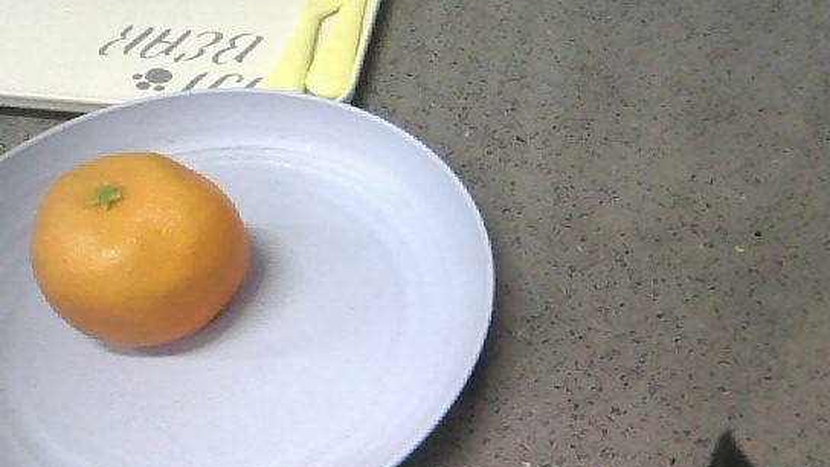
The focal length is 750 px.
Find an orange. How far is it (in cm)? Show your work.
Pixel: (141, 249)
Edges: (93, 337), (180, 163)
Size in pixels = √((180 - 93)² + (337 - 163)²) = 195 px
Actual size ≈ 7.1 cm
Distance = focal length × actual size / size in pixels = 750 × 7.1 / 195 = 27.3 cm
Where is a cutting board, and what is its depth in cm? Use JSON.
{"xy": [93, 43], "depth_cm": 41.3}
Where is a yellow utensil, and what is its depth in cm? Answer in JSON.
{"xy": [333, 66], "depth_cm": 39.9}
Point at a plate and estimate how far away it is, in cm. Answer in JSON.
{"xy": [344, 348], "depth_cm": 29.9}
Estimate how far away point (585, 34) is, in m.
0.441
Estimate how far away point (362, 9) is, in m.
0.432
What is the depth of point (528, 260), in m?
0.335
